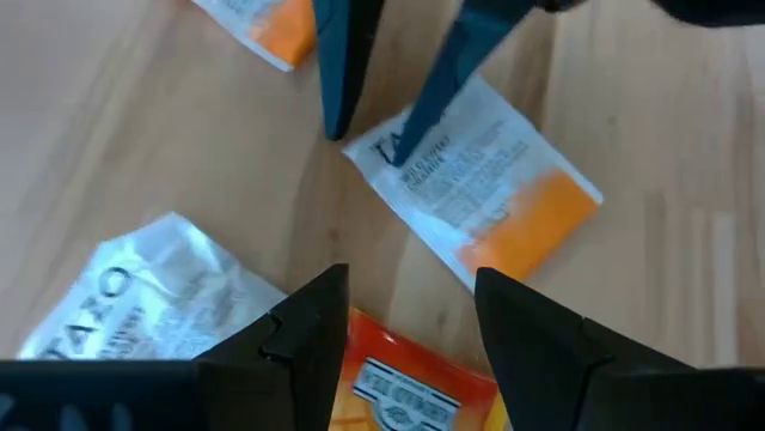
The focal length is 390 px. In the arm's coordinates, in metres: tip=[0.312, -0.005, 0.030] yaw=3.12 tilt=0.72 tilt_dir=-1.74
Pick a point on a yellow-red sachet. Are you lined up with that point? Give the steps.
Yellow-red sachet: at (393, 386)
Going straight down, the gripper lands at: (404, 301)
Error right in the image ≈ -0.004 m
Error up in the image ≈ -0.027 m
Image right, in the arm's axes = (cos(yaw), sin(yaw)) = (cos(3.12), sin(3.12)) = (-1.000, 0.022)
Image up, in the arm's axes = (-sin(yaw), cos(yaw)) = (-0.022, -1.000)
Move = error right × image right + error up × image up = -0.004 × (-1.000, 0.022) + (-0.027) × (-0.022, -1.000) = (0.005, 0.027) m
Target = tip + move = (0.312, -0.005) + (0.005, 0.027) = (0.317, 0.022) m
Distance to move = √(0.005² + 0.027²) = 0.027 m
Lined up (within 0.02 m)? 0.027 ≥ 0.02, so no
